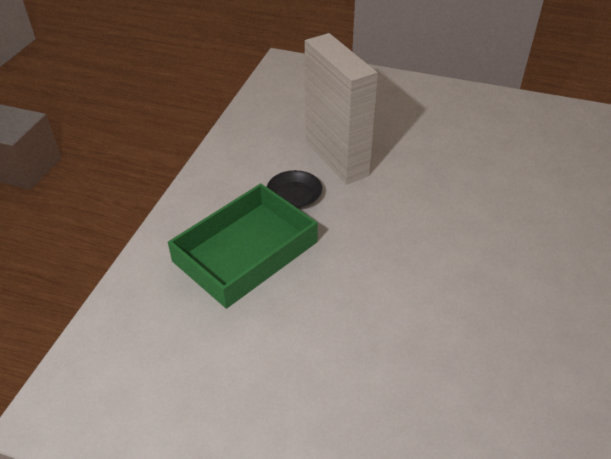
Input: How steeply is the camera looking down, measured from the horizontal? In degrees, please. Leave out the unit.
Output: 45
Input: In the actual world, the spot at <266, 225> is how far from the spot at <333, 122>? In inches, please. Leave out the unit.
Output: 8.3
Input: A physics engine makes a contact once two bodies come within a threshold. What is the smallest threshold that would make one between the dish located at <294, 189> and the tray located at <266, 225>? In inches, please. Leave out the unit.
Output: 0.2
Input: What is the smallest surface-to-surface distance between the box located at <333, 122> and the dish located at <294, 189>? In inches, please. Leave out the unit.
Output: 1.7
